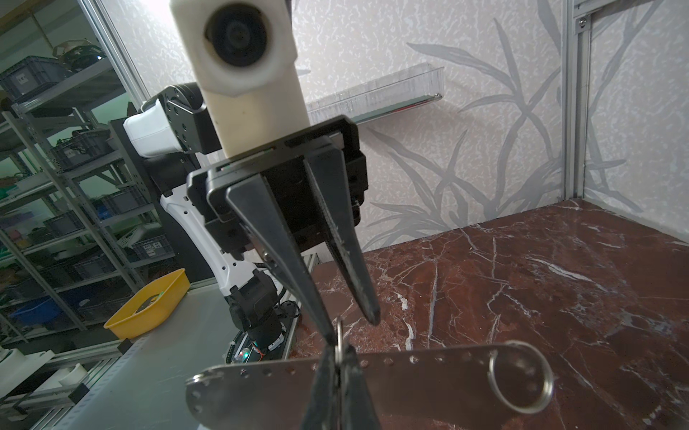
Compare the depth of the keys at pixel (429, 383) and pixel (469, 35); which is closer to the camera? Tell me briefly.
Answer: Going with the keys at pixel (429, 383).
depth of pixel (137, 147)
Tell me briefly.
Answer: About 34.0 centimetres.
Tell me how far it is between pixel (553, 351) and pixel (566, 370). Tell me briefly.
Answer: My estimate is 2.5 centimetres.
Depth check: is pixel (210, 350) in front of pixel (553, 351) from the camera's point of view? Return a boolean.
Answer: False
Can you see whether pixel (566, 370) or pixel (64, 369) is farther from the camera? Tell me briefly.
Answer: Pixel (64, 369) is more distant.
